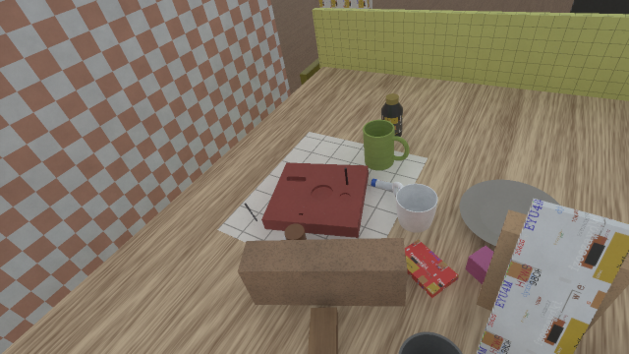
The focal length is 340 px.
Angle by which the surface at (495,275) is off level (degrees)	90
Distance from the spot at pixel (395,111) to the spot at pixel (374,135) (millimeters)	79
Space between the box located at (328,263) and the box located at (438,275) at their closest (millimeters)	9
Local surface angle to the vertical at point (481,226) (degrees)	68
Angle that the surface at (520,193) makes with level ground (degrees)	23
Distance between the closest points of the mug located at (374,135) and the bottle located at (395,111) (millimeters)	54
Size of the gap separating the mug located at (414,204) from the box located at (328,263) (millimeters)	87
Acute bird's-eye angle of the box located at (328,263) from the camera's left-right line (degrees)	5
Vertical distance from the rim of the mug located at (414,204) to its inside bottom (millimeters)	60
